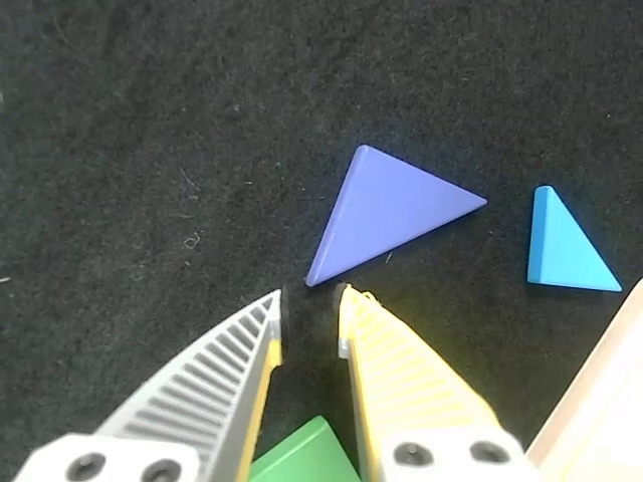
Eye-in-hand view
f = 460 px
Prompt: Looking at this photo, is the spot at pixel (208, 454) farther from the camera than the purple triangle at (387, 211)? Answer yes or no.
Response: No.

Prompt: Looking at this photo, is the spot at pixel (51, 205) farther from the camera than the spot at pixel (441, 324)? Answer yes or no.
Response: No.

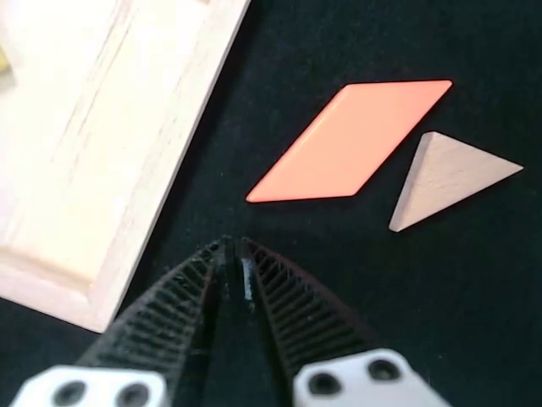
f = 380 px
Prompt: Looking at this photo, is the orange parallelogram at (351, 140) farther from the camera than the spot at pixel (331, 337)? Answer yes or no.
Response: Yes.

Prompt: Looking at this photo, is the spot at pixel (285, 181) farther from the camera than the spot at pixel (125, 335)? Answer yes or no.
Response: Yes.

